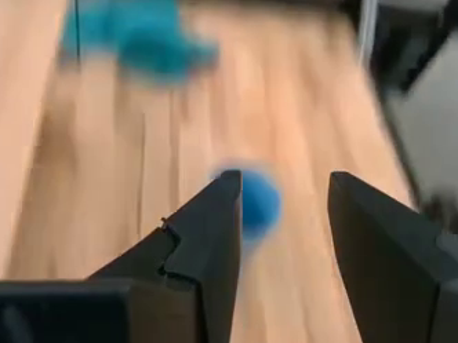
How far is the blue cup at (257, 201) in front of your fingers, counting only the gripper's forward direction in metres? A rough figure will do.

0.28 metres

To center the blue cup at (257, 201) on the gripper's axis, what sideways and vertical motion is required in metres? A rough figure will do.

left 0.00 metres / down 0.17 metres

